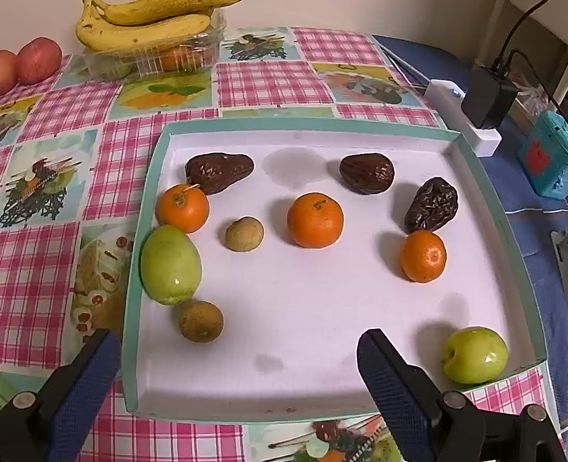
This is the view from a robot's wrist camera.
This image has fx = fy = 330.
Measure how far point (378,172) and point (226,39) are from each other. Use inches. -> 13.5 in
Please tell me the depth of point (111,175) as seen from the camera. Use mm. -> 269 mm
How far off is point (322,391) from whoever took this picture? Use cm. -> 18.5 cm
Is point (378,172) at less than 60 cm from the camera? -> yes
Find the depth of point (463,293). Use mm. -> 231 mm
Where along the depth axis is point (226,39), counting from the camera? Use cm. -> 43.6 cm
